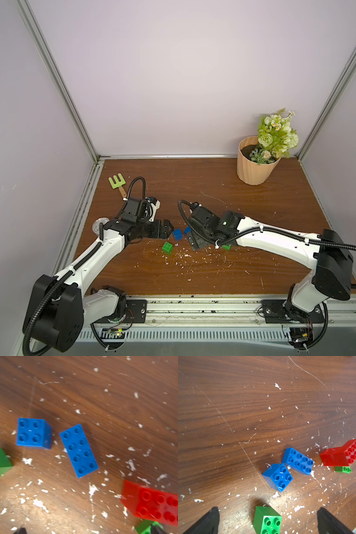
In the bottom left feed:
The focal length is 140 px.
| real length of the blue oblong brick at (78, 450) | 64 millimetres |
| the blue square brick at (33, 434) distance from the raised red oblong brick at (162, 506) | 167 millimetres |
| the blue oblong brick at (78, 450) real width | 32 millimetres |
